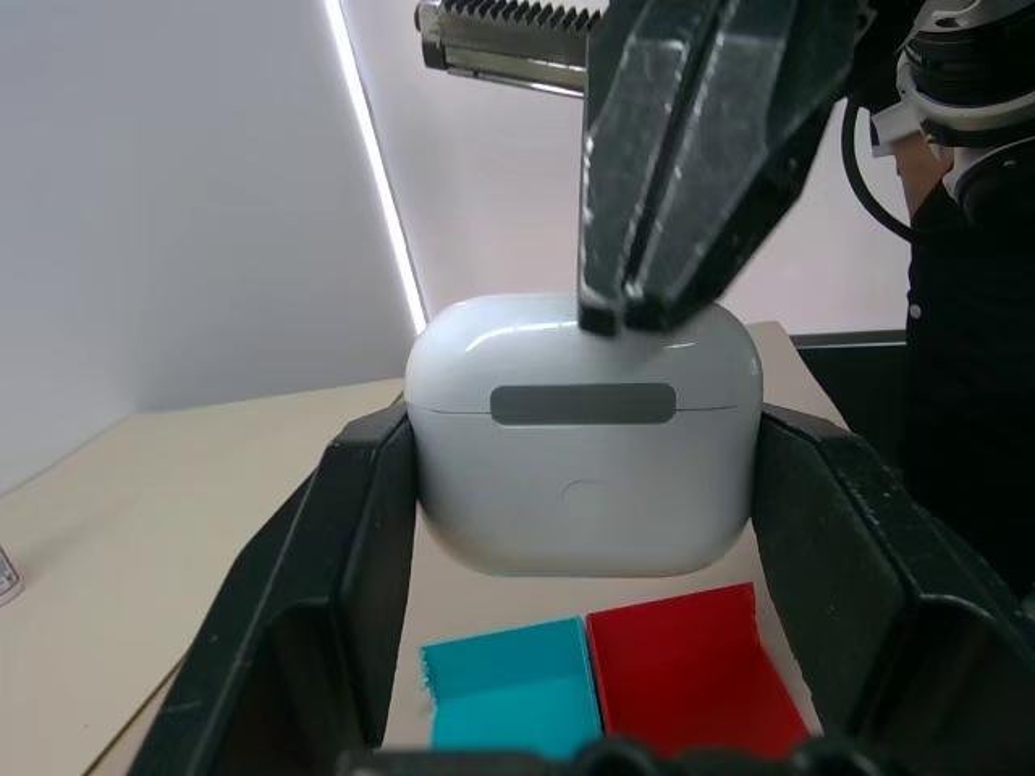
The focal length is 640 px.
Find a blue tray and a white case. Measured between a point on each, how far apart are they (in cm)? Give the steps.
Blue tray: at (508, 687), depth ≈ 27.5 cm
White case: at (579, 453), depth ≈ 8.9 cm
Gap across the image ≈ 12.0 cm
Depth gap = 27.5 - 8.9 = 18.6 cm
Straight-line distance = √(gap across the image² + depth gap²) = √(12.0² + 18.6²) = 22.1 cm
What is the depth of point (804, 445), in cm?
8.0
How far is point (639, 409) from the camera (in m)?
0.086
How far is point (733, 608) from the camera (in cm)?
26.7
